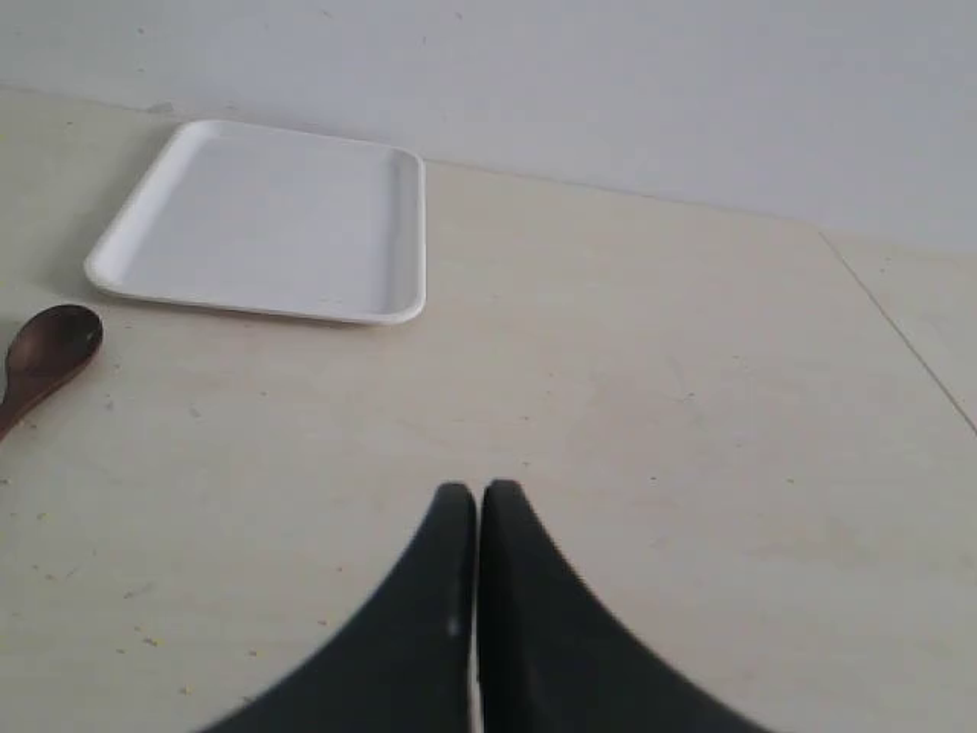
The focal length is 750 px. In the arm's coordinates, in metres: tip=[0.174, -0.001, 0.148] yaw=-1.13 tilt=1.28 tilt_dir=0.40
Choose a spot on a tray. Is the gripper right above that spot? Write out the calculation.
Tray: pixel (269, 222)
Going straight down, the gripper lands: below the picture
Error right in the picture ≈ -0.124 m
Error up in the picture ≈ 0.393 m
Picture right, in the arm's axes = (cos(yaw), sin(yaw)) = (cos(-1.13), sin(-1.13)) = (0.427, -0.904)
Picture up, in the arm's axes = (-sin(yaw), cos(yaw)) = (0.904, 0.427)
Move = error right × picture right + error up × picture up = -0.124 × (0.427, -0.904) + 0.393 × (0.904, 0.427) = (0.302, 0.280) m
Target = tip + move = (0.174, -0.001) + (0.302, 0.280) = (0.476, 0.279) m
Distance to move = √(0.302² + 0.280²) = 0.412 m
Lined up (within 0.02 m)? 0.412 ≥ 0.02, so no
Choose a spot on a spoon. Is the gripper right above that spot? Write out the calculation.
Spoon: pixel (41, 361)
Going straight down, the gripper lands: below the picture
Error right in the picture ≈ -0.190 m
Error up in the picture ≈ 0.209 m
Picture right, in the arm's axes = (cos(yaw), sin(yaw)) = (cos(-1.13), sin(-1.13)) = (0.427, -0.904)
Picture up, in the arm's axes = (-sin(yaw), cos(yaw)) = (0.904, 0.427)
Move = error right × picture right + error up × picture up = -0.190 × (0.427, -0.904) + 0.209 × (0.904, 0.427) = (0.108, 0.261) m
Target = tip + move = (0.174, -0.001) + (0.108, 0.261) = (0.282, 0.260) m
Distance to move = √(0.108² + 0.261²) = 0.282 m
Lined up (within 0.02 m)? 0.282 ≥ 0.02, so no
